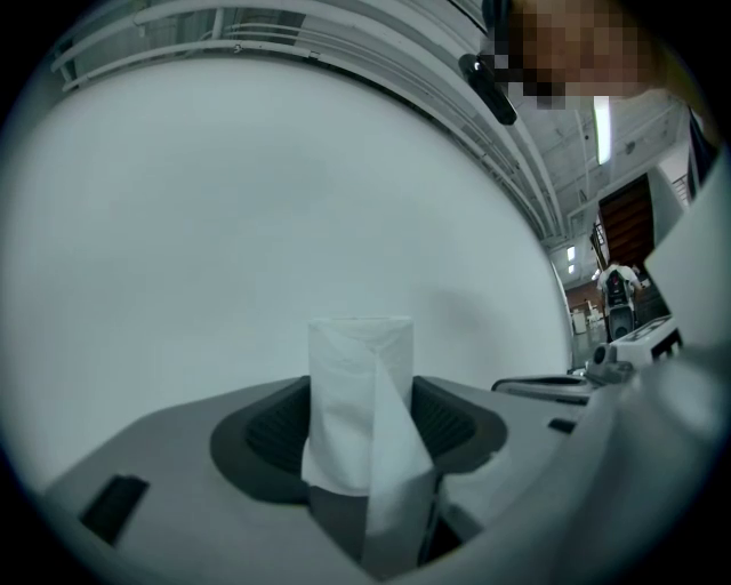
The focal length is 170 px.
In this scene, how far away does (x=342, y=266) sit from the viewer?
0.660ft

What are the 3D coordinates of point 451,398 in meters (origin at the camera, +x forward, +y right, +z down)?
(0.061, 0.036, 0.044)

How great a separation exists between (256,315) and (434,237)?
32.6 centimetres

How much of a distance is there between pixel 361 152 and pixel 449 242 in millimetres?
271

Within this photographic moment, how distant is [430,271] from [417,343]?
0.13m

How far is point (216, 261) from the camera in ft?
0.45

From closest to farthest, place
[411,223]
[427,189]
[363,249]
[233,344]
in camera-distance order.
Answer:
[233,344] → [363,249] → [411,223] → [427,189]

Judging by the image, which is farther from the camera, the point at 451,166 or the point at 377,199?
the point at 451,166

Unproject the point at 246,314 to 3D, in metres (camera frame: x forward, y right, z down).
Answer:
(0.139, -0.108, 0.020)

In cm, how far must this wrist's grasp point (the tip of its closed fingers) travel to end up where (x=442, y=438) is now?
5.8

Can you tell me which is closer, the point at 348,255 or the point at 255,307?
the point at 255,307

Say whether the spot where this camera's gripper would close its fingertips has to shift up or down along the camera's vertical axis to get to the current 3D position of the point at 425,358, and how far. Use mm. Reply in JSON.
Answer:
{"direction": "down", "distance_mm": 35}

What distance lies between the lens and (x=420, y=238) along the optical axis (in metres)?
0.30

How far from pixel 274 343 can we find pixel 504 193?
2100mm

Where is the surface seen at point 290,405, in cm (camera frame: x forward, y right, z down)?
(6.8, -3.4, 5.2)

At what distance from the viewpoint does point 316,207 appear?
0.688 feet

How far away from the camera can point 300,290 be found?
0.557 feet

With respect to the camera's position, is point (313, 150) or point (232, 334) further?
point (313, 150)

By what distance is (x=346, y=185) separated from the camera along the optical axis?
250 millimetres

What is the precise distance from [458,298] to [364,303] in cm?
19.9

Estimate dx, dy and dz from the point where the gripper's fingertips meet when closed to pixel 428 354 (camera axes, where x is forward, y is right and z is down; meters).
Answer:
(0.114, 0.081, 0.032)

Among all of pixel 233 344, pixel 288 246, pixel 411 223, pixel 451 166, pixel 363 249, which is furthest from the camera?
pixel 451 166

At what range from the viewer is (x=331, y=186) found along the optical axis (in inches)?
9.20

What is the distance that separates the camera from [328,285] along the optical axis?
186mm

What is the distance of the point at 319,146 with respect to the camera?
9.93 inches

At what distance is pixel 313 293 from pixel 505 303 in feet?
1.71

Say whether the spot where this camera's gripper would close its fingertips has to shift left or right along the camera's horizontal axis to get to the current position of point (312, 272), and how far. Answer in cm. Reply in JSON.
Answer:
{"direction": "left", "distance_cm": 6.5}
